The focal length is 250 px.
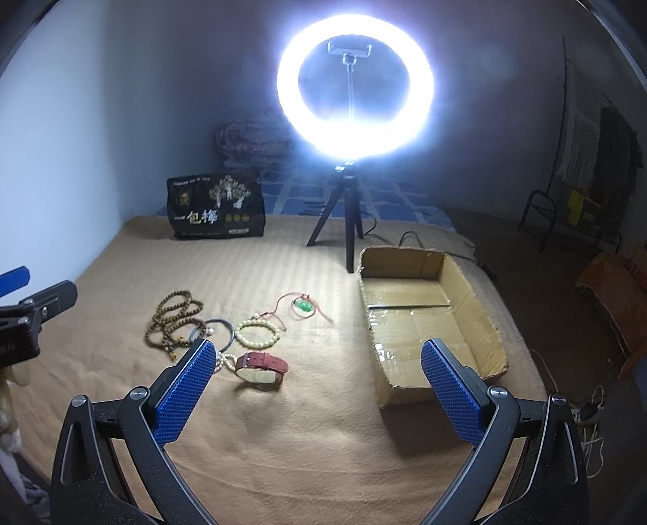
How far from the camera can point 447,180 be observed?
159.2 centimetres

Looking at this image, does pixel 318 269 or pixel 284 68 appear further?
pixel 318 269

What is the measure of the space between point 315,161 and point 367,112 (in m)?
0.823

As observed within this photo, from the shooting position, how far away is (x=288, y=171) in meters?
1.068

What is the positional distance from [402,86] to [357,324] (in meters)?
0.391

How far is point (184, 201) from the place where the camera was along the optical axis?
0.507 meters

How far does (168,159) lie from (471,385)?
3.424 feet

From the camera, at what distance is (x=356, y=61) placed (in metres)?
0.297

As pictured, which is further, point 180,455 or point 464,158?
point 464,158

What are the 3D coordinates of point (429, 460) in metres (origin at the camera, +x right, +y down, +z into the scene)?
(0.124, 0.217, 0.195)

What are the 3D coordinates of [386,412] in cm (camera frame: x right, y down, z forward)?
(8.0, 17.1, 25.2)

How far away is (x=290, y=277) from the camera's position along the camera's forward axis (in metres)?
0.452

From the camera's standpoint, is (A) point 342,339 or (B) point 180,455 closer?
(B) point 180,455

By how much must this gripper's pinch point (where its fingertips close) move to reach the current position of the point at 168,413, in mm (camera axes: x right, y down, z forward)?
(-52, 12, -68)

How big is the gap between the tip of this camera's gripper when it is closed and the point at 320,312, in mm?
257

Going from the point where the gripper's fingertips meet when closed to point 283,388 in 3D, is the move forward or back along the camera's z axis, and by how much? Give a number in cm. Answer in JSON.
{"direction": "forward", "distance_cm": 14.8}

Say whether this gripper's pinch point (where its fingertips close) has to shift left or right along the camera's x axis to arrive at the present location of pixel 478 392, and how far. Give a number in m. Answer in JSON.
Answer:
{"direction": "right", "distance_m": 0.053}

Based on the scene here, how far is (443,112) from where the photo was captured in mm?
1307

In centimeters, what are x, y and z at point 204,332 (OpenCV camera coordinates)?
(-17.0, 9.6, 33.4)

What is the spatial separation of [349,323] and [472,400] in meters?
0.308

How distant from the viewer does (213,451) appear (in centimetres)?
20.1

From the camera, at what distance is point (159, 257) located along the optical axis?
19.22 inches

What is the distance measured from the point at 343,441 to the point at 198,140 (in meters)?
1.204

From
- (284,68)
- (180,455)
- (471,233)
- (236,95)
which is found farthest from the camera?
(471,233)

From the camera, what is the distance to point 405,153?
153.9 cm

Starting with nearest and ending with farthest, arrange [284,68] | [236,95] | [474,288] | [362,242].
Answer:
1. [284,68]
2. [474,288]
3. [362,242]
4. [236,95]

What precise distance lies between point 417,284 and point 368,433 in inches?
11.23
